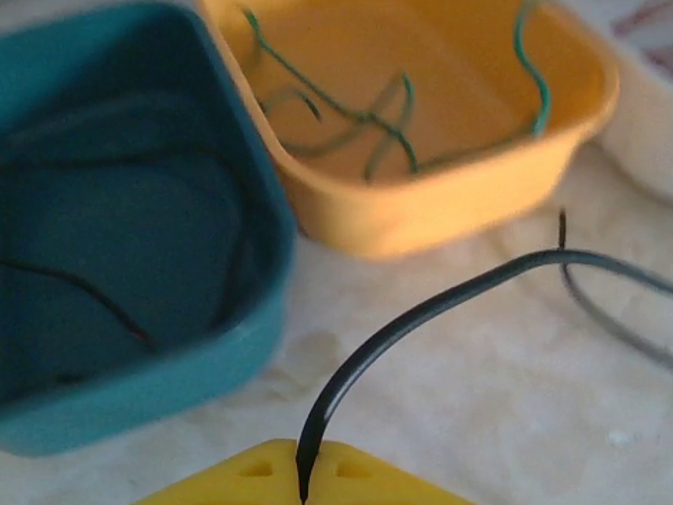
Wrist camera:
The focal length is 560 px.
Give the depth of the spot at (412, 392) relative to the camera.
The camera is 237 mm from the spot at (412, 392).
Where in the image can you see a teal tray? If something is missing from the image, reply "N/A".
(68, 399)
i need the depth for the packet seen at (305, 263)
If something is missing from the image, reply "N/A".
N/A
